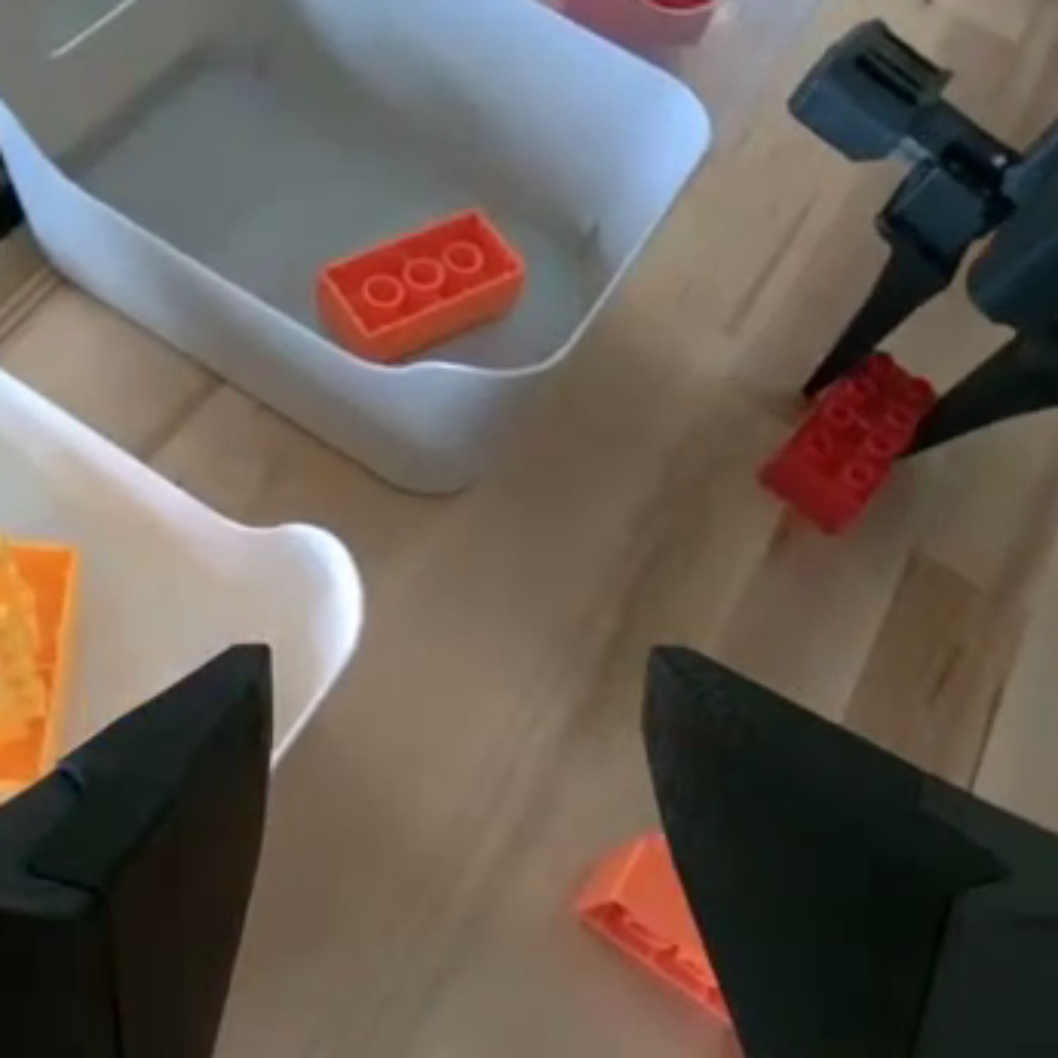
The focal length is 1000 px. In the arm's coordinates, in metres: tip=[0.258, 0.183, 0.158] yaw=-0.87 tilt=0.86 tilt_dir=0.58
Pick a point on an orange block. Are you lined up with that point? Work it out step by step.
Orange block: pixel (415, 289)
Going straight down, the gripper lands at: (341, 913)
Error right in the image ≈ 0.019 m
Error up in the image ≈ 0.189 m
Image right, in the arm's axes = (cos(yaw), sin(yaw)) = (cos(-0.87), sin(-0.87)) = (0.645, -0.764)
Image up, in the arm's axes = (-sin(yaw), cos(yaw)) = (0.764, 0.645)
Move = error right × image right + error up × image up = 0.019 × (0.645, -0.764) + 0.189 × (0.764, 0.645) = (0.157, 0.107) m
Target = tip + move = (0.258, 0.183) + (0.157, 0.107) = (0.415, 0.290) m
Distance to move = √(0.157² + 0.107²) = 0.190 m
Lined up (within 0.02 m)? 0.190 ≥ 0.02, so no
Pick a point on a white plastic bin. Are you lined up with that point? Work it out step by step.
White plastic bin: pixel (292, 105)
Going straight down, the gripper lands at: (341, 913)
Error right in the image ≈ -0.025 m
Error up in the image ≈ 0.290 m
Image right, in the arm's axes = (cos(yaw), sin(yaw)) = (cos(-0.87), sin(-0.87)) = (0.645, -0.764)
Image up, in the arm's axes = (-sin(yaw), cos(yaw)) = (0.764, 0.645)
Move = error right × image right + error up × image up = -0.025 × (0.645, -0.764) + 0.290 × (0.764, 0.645) = (0.205, 0.206) m
Target = tip + move = (0.258, 0.183) + (0.205, 0.206) = (0.463, 0.389) m
Distance to move = √(0.205² + 0.206²) = 0.291 m
Lined up (within 0.02 m)? 0.291 ≥ 0.02, so no
